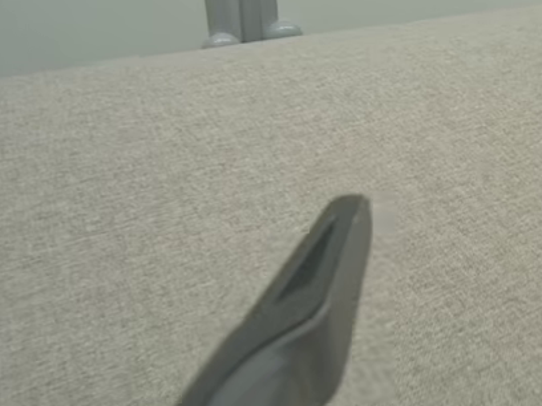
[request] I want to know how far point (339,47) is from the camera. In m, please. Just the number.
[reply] 0.372
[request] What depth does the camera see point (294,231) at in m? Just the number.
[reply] 0.227
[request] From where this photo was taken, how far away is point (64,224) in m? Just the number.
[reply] 0.241
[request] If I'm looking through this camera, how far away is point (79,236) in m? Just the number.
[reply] 0.234
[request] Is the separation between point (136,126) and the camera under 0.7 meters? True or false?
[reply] True
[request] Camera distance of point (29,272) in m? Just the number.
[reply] 0.223
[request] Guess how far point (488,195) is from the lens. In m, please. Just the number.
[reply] 0.234
